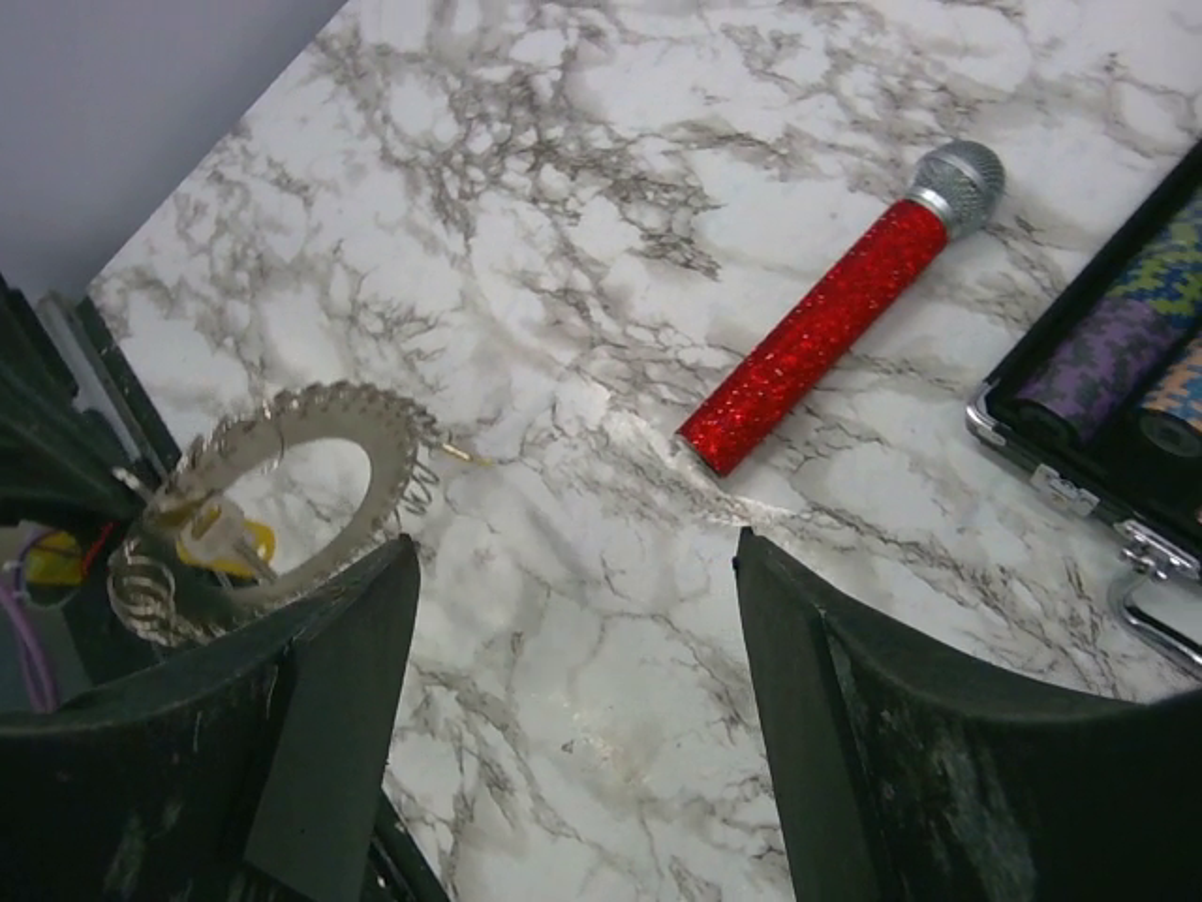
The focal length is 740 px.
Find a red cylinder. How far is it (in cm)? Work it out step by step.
Position in the image: (808, 342)
Endpoints: (701, 455), (931, 212)
Span in pixels = √((931 − 701)² + (455 − 212)²) = 335 px
Physical span ≈ 18.2 cm
Depth = focal length × physical span ÷ span in pixels = 740 × 18.2 ÷ 335 = 40.2 cm
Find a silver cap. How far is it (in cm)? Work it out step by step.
Position in the image: (958, 186)
Endpoints: (928, 155), (991, 212)
Span in pixels = √((991 − 928)² + (212 − 155)²) = 85 px
Physical span ≈ 4.6 cm
Depth = focal length × physical span ÷ span in pixels = 740 × 4.6 ÷ 85 = 40.0 cm
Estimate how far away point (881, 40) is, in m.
0.496
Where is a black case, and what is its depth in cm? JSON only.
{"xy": [1140, 489], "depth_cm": 33.2}
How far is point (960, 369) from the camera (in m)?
0.406
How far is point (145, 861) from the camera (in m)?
0.064
